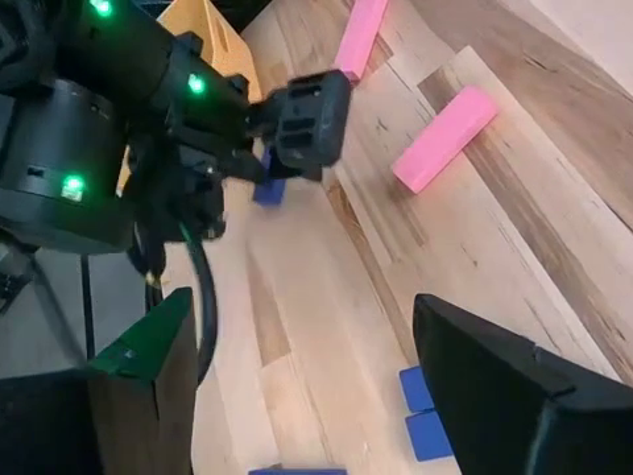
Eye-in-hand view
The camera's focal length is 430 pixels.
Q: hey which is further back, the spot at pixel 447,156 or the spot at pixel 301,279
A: Looks like the spot at pixel 301,279.
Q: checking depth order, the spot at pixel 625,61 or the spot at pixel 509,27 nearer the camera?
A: That's the spot at pixel 625,61.
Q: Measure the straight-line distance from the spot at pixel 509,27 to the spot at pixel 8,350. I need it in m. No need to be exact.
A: It comes to 3.17 m.
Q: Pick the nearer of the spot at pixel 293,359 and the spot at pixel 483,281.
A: That's the spot at pixel 483,281.
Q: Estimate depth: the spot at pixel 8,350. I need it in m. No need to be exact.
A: That's 2.56 m.
